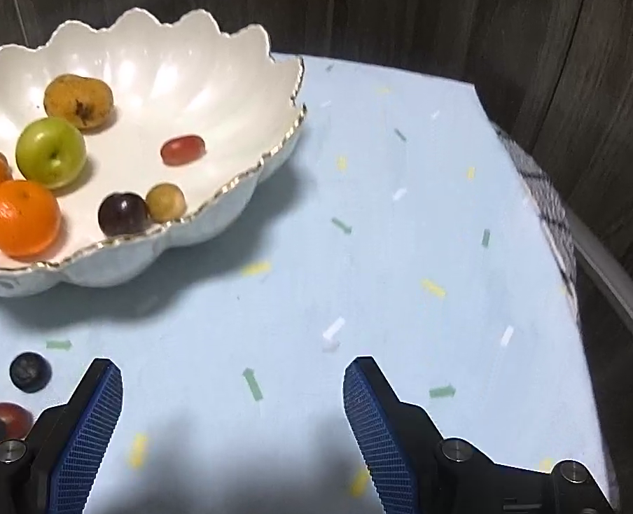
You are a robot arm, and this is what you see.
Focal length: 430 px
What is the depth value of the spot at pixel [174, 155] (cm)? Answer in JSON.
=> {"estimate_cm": 26.4}
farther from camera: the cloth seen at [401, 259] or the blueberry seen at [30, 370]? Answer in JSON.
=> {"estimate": "cloth"}
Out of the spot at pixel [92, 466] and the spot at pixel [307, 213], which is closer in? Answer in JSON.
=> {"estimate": "spot at pixel [92, 466]"}
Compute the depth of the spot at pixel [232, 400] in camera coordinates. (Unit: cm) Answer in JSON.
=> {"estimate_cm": 18.4}
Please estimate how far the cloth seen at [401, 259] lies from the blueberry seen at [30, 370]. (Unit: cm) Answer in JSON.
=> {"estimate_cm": 20.6}
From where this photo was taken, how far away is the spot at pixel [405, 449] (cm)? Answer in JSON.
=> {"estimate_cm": 8.2}
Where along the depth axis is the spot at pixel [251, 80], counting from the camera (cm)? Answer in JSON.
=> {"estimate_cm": 28.5}
